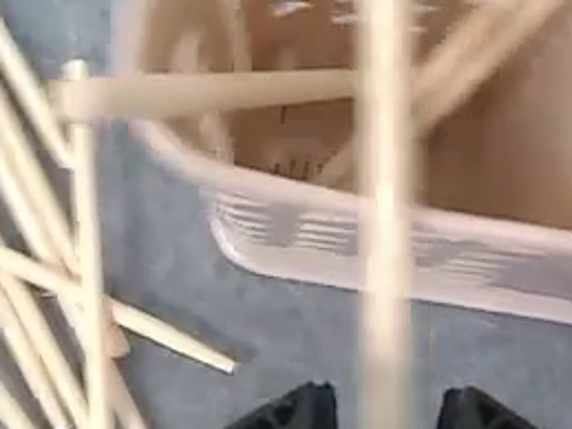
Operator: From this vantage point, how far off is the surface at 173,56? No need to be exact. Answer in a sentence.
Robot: The surface at 173,56 is at a depth of 16 cm.
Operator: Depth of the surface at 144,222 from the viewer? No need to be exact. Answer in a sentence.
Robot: Seen from the camera, the surface at 144,222 lies at a depth of 30 cm.
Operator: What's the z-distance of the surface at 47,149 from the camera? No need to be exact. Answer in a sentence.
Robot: Seen from the camera, the surface at 47,149 lies at a depth of 30 cm.
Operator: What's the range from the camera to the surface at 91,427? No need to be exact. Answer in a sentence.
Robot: The camera depth at the surface at 91,427 is 29 cm.
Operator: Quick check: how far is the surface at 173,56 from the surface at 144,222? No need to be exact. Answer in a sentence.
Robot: Taking depth into account, the surface at 173,56 and the surface at 144,222 are 15 cm apart.
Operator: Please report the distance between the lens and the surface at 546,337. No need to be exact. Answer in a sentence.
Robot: The depth of the surface at 546,337 is 30 cm.
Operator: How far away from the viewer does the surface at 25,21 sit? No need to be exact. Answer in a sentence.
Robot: Seen from the camera, the surface at 25,21 lies at a depth of 31 cm.
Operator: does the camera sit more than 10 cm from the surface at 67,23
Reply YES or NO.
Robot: YES
